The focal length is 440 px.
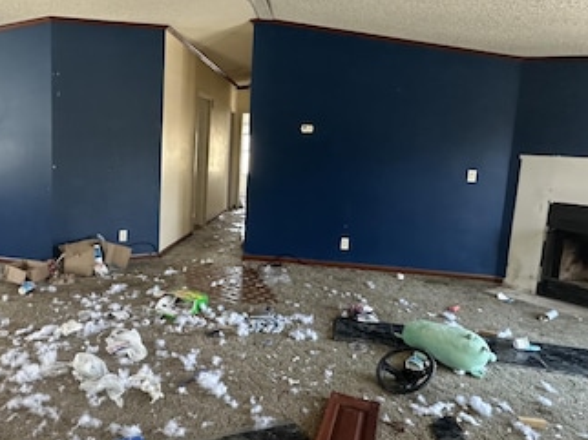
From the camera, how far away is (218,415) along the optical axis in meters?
1.98

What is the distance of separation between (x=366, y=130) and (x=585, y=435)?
3.06 meters

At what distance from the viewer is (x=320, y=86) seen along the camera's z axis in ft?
14.7

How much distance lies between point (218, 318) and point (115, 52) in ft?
9.08

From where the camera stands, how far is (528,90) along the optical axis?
4596 millimetres

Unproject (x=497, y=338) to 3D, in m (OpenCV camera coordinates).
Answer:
(1.31, 0.80, 3.27)

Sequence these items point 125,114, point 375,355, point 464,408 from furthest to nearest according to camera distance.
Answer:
point 125,114 → point 375,355 → point 464,408

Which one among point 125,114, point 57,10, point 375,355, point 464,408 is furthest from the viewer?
point 125,114

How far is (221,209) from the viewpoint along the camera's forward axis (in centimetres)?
807

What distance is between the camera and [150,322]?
2.89 metres

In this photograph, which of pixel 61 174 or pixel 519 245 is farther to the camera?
pixel 519 245

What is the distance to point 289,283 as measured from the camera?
4028mm

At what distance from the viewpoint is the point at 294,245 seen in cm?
471

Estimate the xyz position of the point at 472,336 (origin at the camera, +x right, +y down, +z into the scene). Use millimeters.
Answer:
(977, 676, 2777)

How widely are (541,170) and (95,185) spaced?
4201 millimetres

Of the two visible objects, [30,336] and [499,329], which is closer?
[30,336]

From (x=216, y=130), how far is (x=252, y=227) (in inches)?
111

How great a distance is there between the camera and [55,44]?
3.70 meters

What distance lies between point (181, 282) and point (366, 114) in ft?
8.02

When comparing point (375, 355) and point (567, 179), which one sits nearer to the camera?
point (375, 355)

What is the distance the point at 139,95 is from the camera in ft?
13.7

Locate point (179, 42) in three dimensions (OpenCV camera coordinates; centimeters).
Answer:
(-130, -193, 463)

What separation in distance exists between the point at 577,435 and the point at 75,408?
7.45 feet
